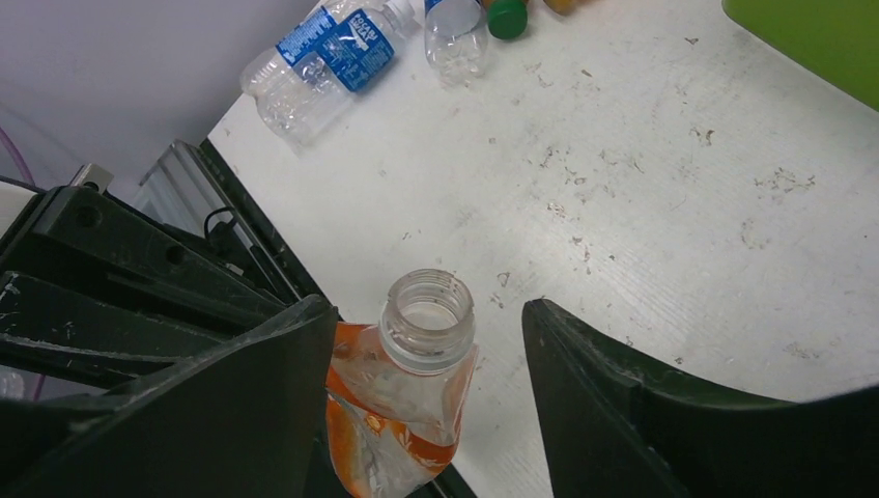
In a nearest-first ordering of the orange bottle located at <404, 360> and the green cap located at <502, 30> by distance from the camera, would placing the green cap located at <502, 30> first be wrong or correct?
Wrong.

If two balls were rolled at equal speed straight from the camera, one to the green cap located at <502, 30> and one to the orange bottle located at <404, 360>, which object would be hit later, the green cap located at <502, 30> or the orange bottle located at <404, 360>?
The green cap.

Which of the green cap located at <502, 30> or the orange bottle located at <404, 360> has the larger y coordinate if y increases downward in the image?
The orange bottle.

